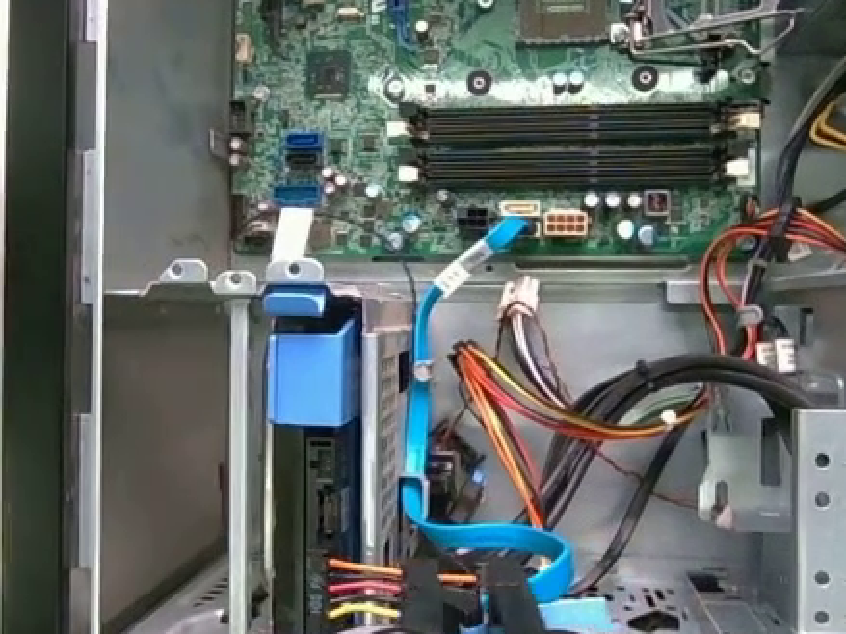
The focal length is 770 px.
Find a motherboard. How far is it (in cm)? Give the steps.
Position in the image: (500, 20)
Endpoints: (236, 41), (773, 41)
Span in the image = 773 - 236 = 537 px
Actual span ≈ 24.2 cm
Depth = focal length · actual span / span in the image = 770 · 24.2 / 537 = 34.7 cm
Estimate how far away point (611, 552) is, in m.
0.336
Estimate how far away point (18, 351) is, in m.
0.216
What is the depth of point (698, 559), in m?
0.348
